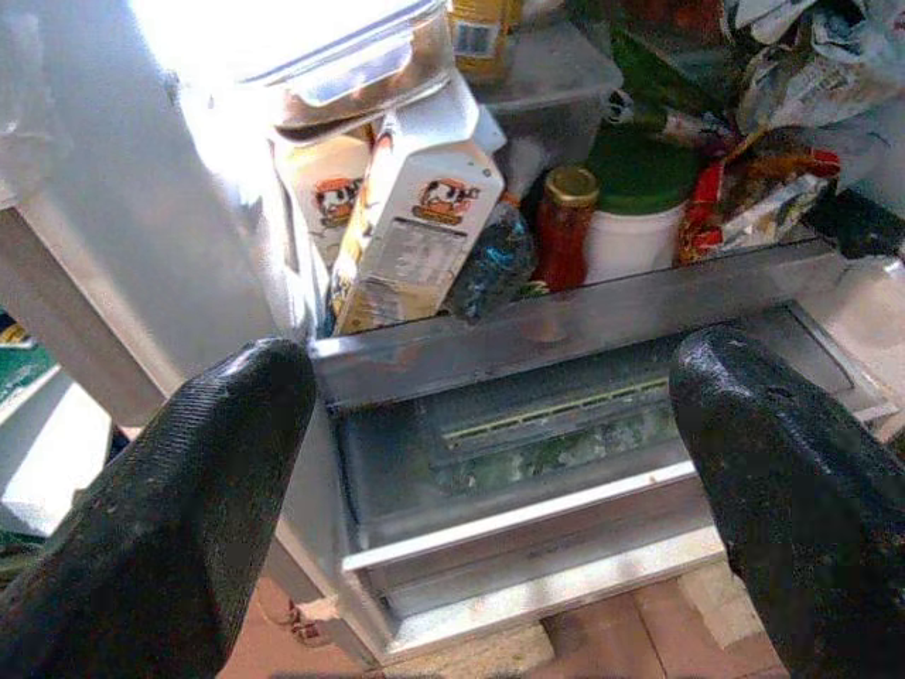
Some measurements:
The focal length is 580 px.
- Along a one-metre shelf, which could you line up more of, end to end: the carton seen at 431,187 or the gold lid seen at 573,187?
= the gold lid
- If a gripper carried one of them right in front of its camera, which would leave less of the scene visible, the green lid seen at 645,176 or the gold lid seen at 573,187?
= the green lid
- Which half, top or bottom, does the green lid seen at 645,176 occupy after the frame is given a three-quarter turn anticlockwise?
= bottom
